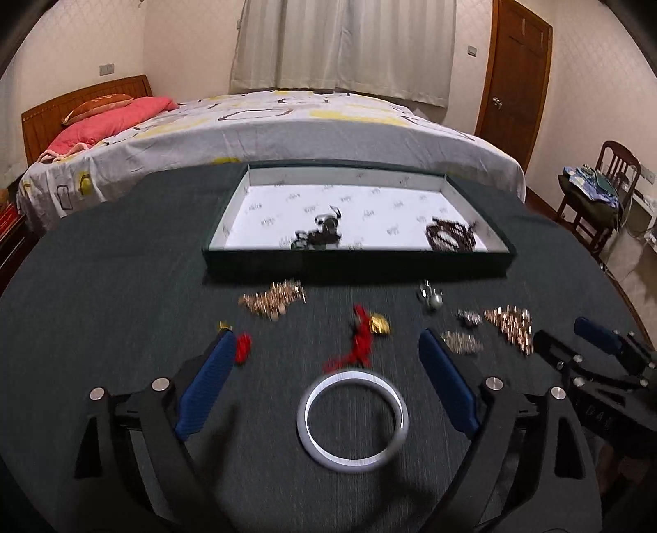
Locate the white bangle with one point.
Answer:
(352, 421)

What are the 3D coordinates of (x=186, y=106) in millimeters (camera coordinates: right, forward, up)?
(-913, 1198, 1020)

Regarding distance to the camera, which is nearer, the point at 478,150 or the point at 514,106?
the point at 478,150

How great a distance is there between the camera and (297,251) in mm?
205

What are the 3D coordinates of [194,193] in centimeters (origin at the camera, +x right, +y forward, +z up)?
(-21.7, 35.9, 11.7)

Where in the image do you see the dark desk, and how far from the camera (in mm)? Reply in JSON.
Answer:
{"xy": [122, 287], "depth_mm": 201}

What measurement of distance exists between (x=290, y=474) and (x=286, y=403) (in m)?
0.049

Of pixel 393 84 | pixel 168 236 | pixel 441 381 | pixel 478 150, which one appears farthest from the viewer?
pixel 393 84

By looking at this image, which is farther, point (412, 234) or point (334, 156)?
point (334, 156)

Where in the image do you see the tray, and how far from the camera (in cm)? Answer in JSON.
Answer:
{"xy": [357, 264], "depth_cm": 22.1}

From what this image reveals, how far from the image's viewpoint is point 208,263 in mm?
208

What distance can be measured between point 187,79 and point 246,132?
1.747 metres

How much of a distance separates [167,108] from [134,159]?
1.036 meters

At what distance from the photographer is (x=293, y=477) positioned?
4.24 inches

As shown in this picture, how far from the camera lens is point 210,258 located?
204mm

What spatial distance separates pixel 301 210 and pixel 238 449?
0.273 m

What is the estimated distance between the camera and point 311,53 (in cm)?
132.5

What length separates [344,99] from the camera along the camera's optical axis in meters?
1.186

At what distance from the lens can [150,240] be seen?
26.1 centimetres

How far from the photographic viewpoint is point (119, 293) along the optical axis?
194 mm
